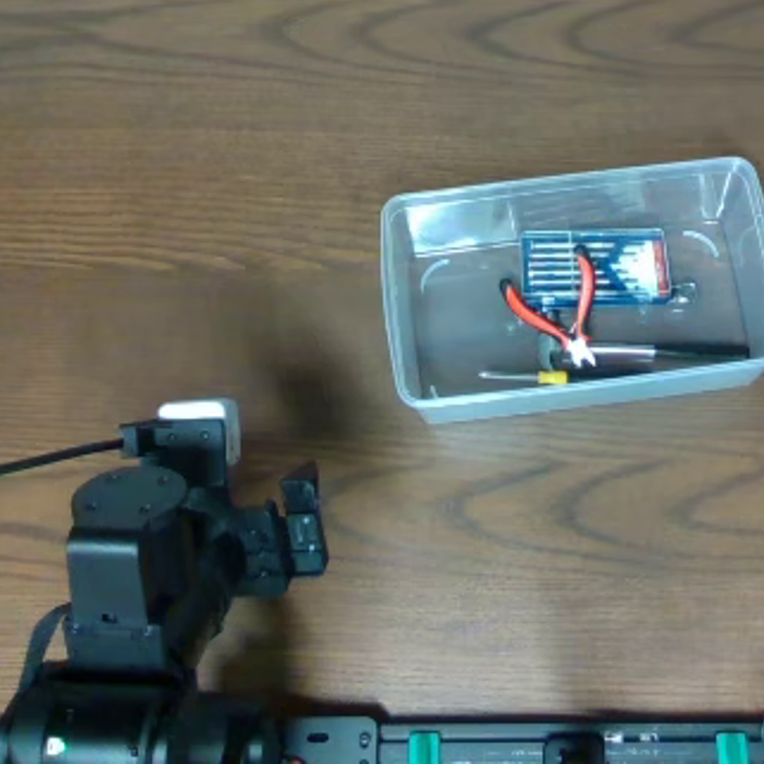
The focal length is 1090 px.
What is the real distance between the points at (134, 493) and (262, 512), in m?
0.112
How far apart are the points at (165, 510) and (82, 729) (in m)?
0.107
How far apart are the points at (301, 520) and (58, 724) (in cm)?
20.1
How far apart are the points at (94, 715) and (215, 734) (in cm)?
18.8
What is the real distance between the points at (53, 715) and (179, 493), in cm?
11.7
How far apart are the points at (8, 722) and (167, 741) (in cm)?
7.9
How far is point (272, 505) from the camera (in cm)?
66.2
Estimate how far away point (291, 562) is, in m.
0.695
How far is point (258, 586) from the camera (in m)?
0.679
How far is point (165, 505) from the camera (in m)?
0.547
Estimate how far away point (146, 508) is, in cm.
54.5
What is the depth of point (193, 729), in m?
0.554
